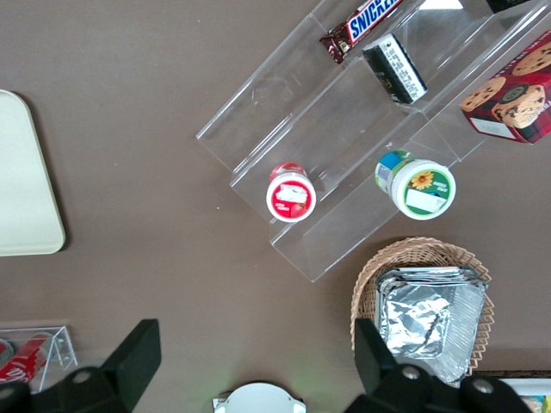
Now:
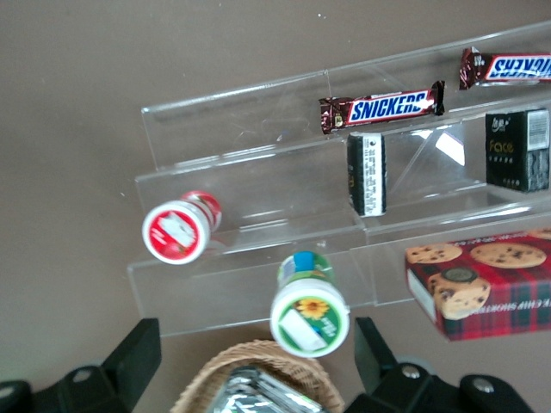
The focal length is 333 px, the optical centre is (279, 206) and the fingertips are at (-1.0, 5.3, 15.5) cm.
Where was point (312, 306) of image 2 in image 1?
[421, 179]
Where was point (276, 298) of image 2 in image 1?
[393, 189]
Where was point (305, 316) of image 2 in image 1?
[420, 188]
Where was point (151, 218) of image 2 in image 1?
[270, 198]
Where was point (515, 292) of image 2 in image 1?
out of view
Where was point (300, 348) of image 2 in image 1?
[430, 212]
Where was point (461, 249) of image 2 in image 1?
[504, 76]
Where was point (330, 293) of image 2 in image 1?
[428, 163]
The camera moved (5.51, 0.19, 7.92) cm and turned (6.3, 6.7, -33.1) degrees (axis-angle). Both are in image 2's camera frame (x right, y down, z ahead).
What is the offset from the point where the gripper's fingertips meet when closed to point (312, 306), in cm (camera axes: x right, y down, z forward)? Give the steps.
Match in image 1: (421, 179)
Lens distortion: small
Corrected for the turn = (421, 179) rotated by (-6.3, -6.7, 33.1) degrees = (362, 283)
Shift in x = 362 - 312 = 50 px
Pixels from centre = 362 - 279 = 83 px
Depth = (focal length * move right - pixels from centre * move ahead) / shift = (333 * 5.51 - 83 * 7.92) / 50 = (1834.83 - 657.36) / 50 = 1177.47 / 50 = 23.5 cm
Right of the camera = (x - centre x) * depth / focal length = (312 - 279) * 23.5 / 333 = 2.3 cm
Down from the camera = (y - centre y) * depth / focal length = (306 - 206) * 23.5 / 333 = 7.1 cm
Offset = (right, down, depth) - fingertips = (2.3, 7.1, 23.5) - (-1.0, 5.3, 15.5) = (3.3, 1.8, 8.0) cm
Between the fingers? no
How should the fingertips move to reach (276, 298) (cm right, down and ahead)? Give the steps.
Match in image 1: (393, 189)
Lens distortion: small
Corrected for the turn = (393, 189) rotated by (-6.3, -6.7, 33.1) degrees = (335, 277)
Shift in x = 335 - 276 = 59 px
Pixels from centre = 335 - 279 = 56 px
Depth = (focal length * move right - pixels from centre * move ahead) / shift = (333 * 5.51 - 56 * 7.92) / 59 = (1834.83 - 443.52) / 59 = 1391.31 / 59 = 23.6 cm
Right of the camera = (x - centre x) * depth / focal length = (276 - 279) * 23.6 / 333 = -0.2 cm
Down from the camera = (y - centre y) * depth / focal length = (298 - 206) * 23.6 / 333 = 6.5 cm
Offset = (right, down, depth) - fingertips = (-0.2, 6.5, 23.6) - (-1.0, 5.3, 15.5) = (0.8, 1.2, 8.1) cm
Between the fingers? no
